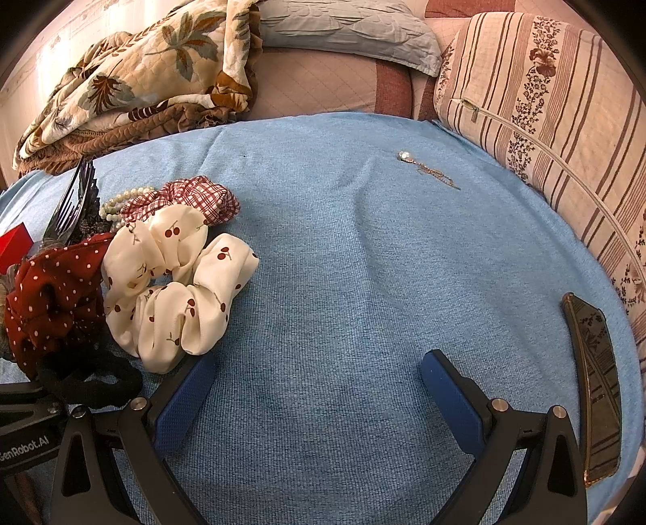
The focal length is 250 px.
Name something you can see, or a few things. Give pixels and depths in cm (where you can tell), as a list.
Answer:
- white cherry-print scrunchie [178,291]: 9.5 cm
- small chain [428,170]

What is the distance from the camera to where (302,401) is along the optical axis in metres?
0.10

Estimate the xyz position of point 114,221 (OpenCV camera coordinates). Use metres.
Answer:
(-0.172, -0.048, 0.152)

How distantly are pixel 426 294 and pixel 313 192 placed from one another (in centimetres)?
12.2

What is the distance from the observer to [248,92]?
1.148 ft

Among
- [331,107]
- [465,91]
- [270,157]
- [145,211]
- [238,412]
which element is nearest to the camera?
[238,412]

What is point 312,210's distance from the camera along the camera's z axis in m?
0.18

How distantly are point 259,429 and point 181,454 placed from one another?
0.04 metres

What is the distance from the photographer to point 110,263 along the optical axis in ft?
0.26

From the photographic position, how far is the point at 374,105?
1.369 ft

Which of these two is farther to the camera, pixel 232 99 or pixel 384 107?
pixel 384 107

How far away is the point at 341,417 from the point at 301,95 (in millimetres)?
507

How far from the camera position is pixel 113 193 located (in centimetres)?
20.5

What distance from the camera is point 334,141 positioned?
28.5 centimetres

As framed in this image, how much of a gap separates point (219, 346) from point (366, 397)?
72 mm

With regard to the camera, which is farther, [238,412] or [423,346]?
[423,346]

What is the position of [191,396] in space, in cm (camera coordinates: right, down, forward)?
(-4.8, 4.5, 7.8)

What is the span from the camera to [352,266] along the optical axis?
14.5 centimetres
